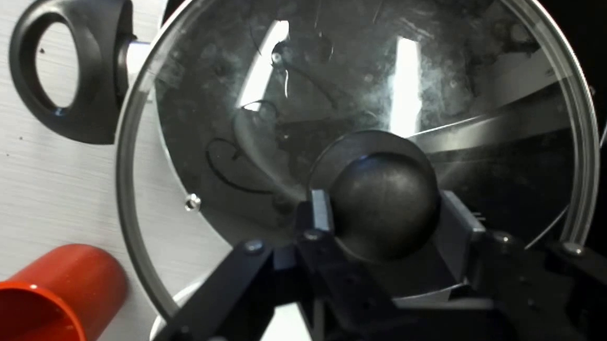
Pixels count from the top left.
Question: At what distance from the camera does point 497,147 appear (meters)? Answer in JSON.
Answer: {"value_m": 0.210}

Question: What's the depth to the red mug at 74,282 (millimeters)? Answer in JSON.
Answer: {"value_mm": 293}

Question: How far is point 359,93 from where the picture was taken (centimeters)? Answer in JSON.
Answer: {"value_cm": 20.2}

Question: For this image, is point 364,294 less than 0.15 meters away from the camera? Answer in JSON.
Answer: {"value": true}

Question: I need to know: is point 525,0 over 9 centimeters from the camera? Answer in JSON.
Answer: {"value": true}

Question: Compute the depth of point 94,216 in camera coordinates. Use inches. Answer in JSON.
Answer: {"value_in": 13.2}

